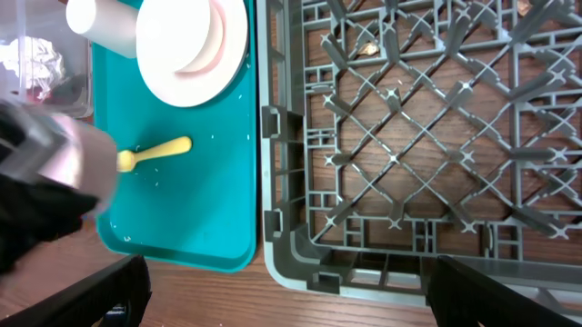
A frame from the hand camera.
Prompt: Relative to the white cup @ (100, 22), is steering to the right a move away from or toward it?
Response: Away from.

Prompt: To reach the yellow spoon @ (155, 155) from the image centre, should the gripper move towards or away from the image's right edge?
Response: Away from.

